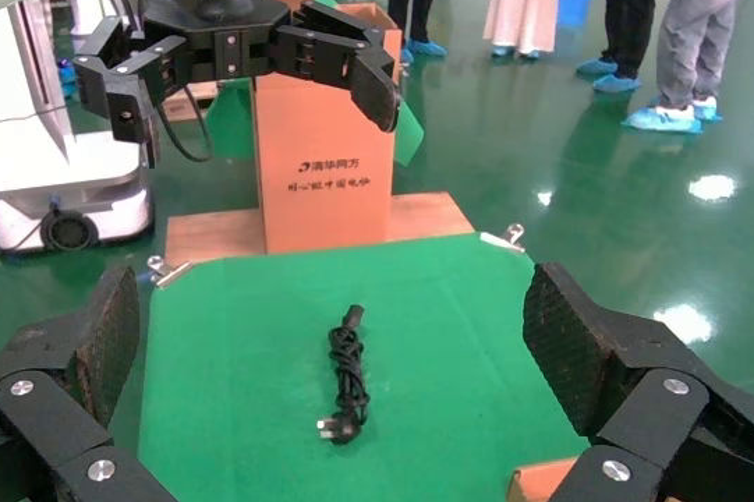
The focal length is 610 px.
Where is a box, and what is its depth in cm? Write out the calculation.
Pixel: (324, 149)
Opposite edges: (258, 164), (392, 155)
Apparent span = √((392 − 258)² + (164 − 155)²) = 134 px
Actual span ≈ 42.5 cm
Depth = focal length × actual span / apparent span = 610 × 42.5 / 134 = 193.5 cm
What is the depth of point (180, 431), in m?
0.722
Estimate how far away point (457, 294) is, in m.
0.914
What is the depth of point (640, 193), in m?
2.555
